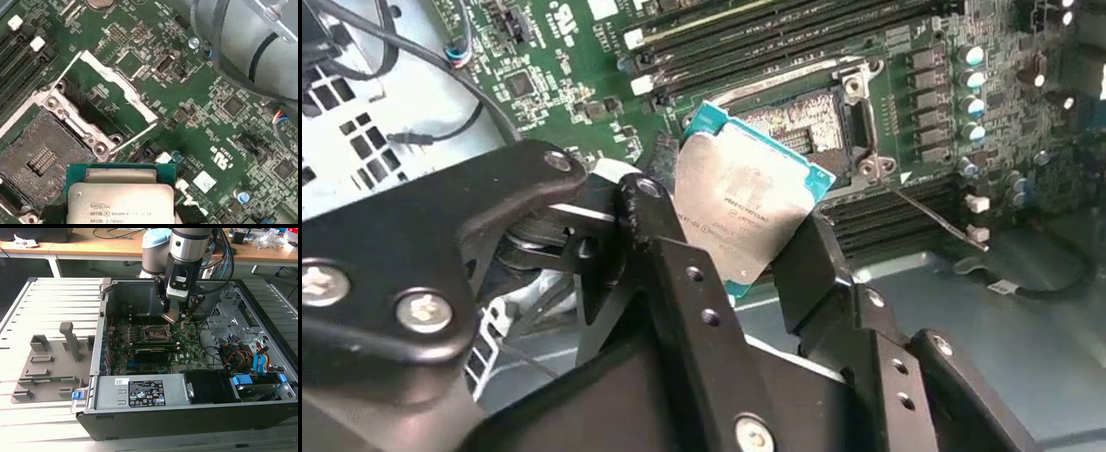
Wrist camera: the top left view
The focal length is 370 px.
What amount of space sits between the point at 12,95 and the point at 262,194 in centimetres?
19.4

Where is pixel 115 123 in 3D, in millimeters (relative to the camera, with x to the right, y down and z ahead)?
(-24, 8, 269)

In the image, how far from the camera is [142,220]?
0.151 meters

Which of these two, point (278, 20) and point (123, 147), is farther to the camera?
point (123, 147)

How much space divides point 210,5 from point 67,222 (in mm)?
198

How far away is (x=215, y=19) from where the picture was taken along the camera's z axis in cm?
21.3

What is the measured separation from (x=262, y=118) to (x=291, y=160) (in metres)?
0.037

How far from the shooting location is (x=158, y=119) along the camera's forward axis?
10.69 inches

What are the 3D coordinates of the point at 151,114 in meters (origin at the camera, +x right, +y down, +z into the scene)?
(0.001, 0.002, 0.270)

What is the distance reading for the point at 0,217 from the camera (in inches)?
10.50

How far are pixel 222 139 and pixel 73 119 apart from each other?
0.354 feet

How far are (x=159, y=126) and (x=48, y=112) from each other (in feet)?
0.261

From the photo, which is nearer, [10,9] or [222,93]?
[10,9]

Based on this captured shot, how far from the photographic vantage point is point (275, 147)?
0.286 meters

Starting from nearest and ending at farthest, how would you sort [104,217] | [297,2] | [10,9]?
[104,217] → [297,2] → [10,9]

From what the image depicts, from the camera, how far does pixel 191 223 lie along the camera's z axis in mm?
138

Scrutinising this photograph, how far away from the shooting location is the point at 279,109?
26.5cm

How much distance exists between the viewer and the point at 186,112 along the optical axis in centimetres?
27.3

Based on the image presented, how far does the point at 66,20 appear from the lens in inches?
10.10

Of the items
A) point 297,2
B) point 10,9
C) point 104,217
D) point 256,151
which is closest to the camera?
point 104,217

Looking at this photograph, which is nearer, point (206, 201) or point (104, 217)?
point (104, 217)

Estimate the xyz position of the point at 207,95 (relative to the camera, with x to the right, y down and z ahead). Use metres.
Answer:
(0.041, -0.013, 0.275)

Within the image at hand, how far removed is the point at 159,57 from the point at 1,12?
116mm
